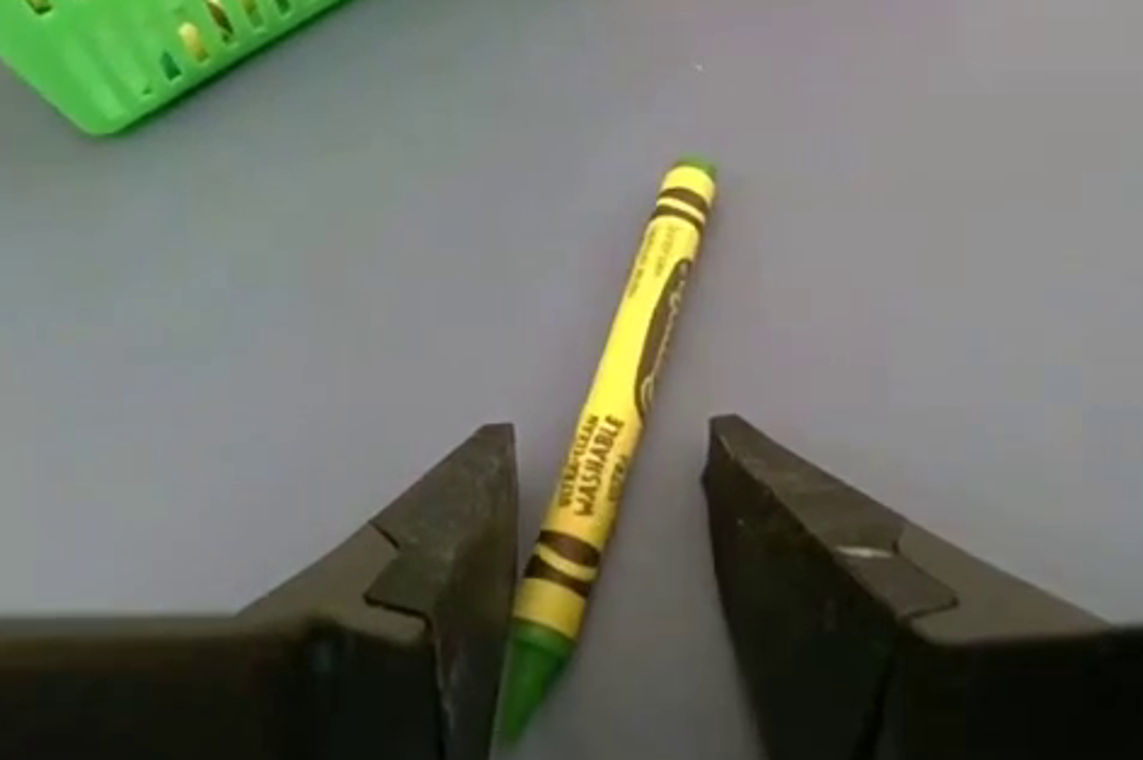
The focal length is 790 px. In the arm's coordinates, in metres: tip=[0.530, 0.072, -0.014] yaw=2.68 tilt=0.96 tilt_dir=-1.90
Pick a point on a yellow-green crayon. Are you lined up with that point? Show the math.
Yellow-green crayon: pixel (618, 407)
Spot straight below the gripper: (615, 466)
Offset right in the picture ~ 0.002 m
Offset up in the picture ~ 0.001 m
Picture right, in the arm's axes = (cos(yaw), sin(yaw)) = (cos(2.68), sin(2.68)) = (-0.895, 0.445)
Picture up, in the arm's axes = (-sin(yaw), cos(yaw)) = (-0.445, -0.895)
Move = offset right * picture right + offset up * picture up = 0.002 * (-0.895, 0.445) + 0.001 * (-0.445, -0.895) = (-0.002, 0.000) m
Goal = tip + move = (0.530, 0.072) + (-0.002, 0.000) = (0.528, 0.072) m
Length of the move = sqrt((-0.002)**2 + 0.000**2) = 0.002 m
Lined up (within 0.02 m)? 0.002 < 0.02, so yes
